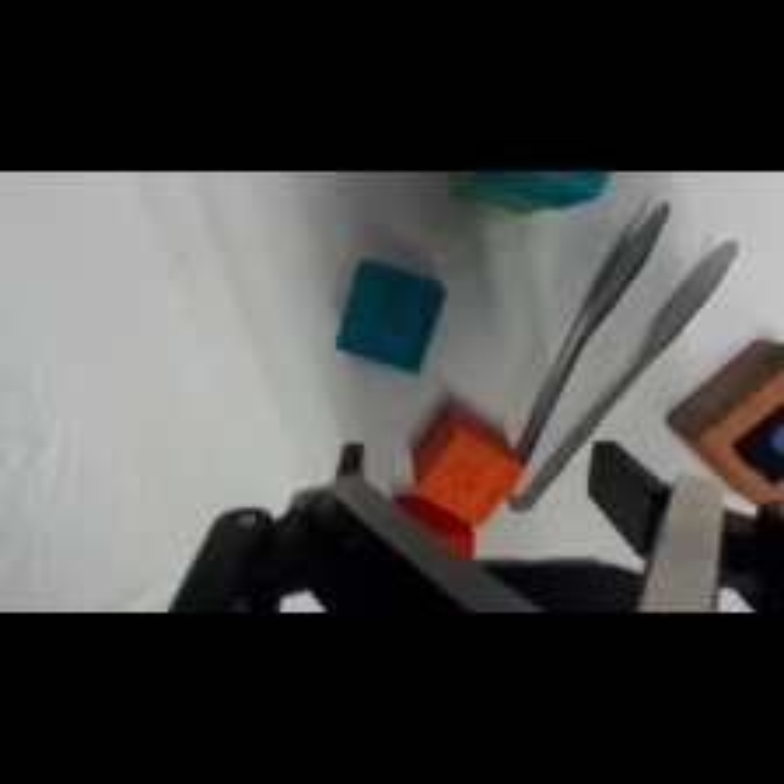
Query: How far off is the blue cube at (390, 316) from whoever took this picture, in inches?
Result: Around 10.2 in
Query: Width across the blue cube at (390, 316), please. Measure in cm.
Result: Around 5.3 cm
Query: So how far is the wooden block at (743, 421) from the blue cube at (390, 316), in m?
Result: Around 0.246 m
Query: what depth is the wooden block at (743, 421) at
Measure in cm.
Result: Around 28.2 cm
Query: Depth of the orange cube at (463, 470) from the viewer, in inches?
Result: Around 11.3 in
